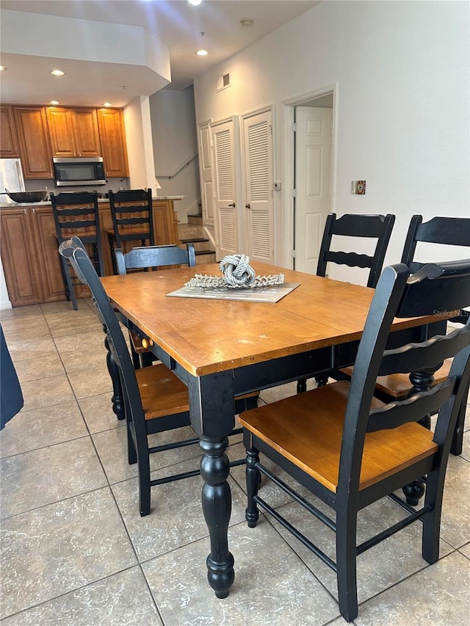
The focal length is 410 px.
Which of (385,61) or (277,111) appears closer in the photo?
(385,61)

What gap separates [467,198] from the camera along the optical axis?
9.77 ft

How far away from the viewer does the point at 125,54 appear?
440 centimetres

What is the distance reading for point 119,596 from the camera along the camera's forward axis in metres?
1.19

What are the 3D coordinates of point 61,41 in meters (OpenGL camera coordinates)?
(-1.73, 2.70, -4.11)

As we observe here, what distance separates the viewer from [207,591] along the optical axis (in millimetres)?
1191

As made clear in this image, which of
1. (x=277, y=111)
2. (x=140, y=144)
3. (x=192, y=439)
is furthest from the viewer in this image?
(x=140, y=144)

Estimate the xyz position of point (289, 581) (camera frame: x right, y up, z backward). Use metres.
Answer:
(0.16, -0.79, -1.21)

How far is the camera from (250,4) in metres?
4.02

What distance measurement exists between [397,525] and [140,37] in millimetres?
5082

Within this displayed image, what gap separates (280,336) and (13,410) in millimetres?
1459

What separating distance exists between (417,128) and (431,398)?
2.97 meters

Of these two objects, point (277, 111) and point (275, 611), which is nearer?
point (275, 611)

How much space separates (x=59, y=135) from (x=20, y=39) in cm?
234

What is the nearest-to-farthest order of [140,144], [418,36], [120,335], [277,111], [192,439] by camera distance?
[120,335]
[192,439]
[418,36]
[277,111]
[140,144]

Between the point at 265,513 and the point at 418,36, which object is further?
the point at 418,36

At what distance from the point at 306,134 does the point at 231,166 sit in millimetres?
1392

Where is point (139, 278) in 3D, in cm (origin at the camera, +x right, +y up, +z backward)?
(-47, 17, -203)

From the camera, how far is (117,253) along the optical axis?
2146mm

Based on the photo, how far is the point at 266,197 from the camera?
5.37 m

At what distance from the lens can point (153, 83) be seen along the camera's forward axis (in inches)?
202

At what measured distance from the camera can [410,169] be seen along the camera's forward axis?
3373mm

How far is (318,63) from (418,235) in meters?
3.18
